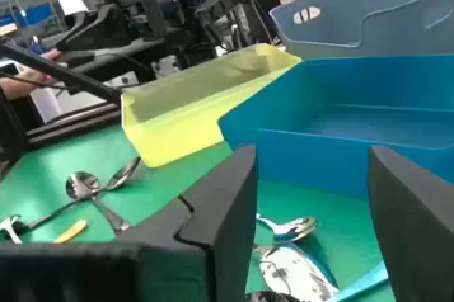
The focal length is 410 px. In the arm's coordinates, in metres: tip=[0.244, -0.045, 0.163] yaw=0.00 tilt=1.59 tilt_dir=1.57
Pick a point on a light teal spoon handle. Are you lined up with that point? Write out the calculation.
Light teal spoon handle: pixel (374, 277)
Going straight down, the gripper lands: below the picture
Offset right in the picture: about 0.017 m
Offset up in the picture: about 0.133 m
Picture right, in the arm's axes = (cos(yaw), sin(yaw)) = (cos(0.00), sin(0.00)) = (1.000, 0.000)
Picture up, in the arm's axes = (-sin(yaw), cos(yaw)) = (0.000, 1.000)
Move = offset right * picture right + offset up * picture up = 0.017 * (1.000, 0.000) + 0.133 * (0.000, 1.000) = (0.017, 0.133) m
New position = tip + move = (0.244, -0.045) + (0.017, 0.133) = (0.261, 0.088) m
Length of the move = sqrt(0.017^2 + 0.133^2) = 0.134 m
Lined up (within 0.02 m)? 0.134 >= 0.02, so no
